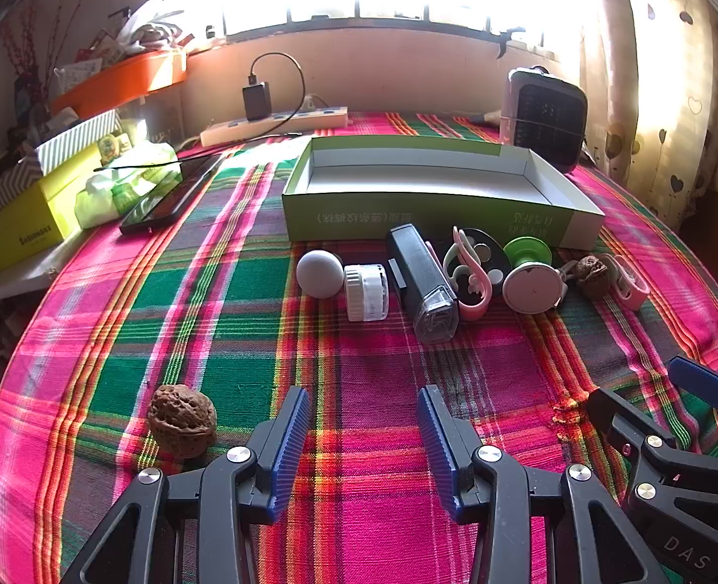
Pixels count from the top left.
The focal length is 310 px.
I want the one farther from the camera, the plaid cloth at <363, 539> or the round white disc at <532, 288>. Return JSON.

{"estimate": "round white disc"}

Guess how far the separate lone walnut at <181, 420> is from the lens. Report lengths in centimeters. Return JSON.

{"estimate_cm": 9.2}

whats closer to the camera the black torch at <422, 283> or the open green box at <429, 220>
Return JSON.

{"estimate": "black torch"}

distance from the grey ball at <319, 273> to the round white disc at <532, 288> in centimeters? Return JSON.

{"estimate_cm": 11.2}

